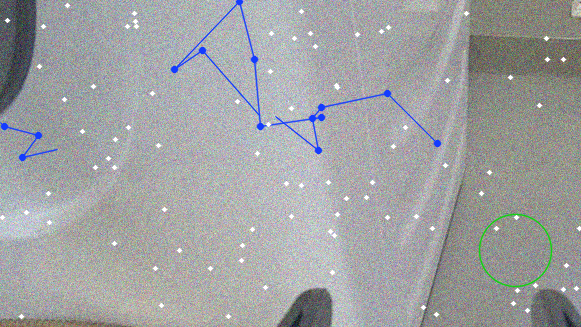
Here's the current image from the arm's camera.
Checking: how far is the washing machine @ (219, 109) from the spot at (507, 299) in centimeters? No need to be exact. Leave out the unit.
39

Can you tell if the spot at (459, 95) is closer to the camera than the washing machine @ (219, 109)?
no

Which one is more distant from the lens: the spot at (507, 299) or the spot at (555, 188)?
spot at (555, 188)

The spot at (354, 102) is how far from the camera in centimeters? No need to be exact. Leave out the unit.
25

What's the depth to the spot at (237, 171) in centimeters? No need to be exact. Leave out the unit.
25

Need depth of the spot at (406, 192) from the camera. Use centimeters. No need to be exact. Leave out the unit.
36

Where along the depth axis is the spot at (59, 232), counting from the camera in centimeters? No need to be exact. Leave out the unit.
35

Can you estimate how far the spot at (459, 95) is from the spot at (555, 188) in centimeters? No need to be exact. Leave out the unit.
21

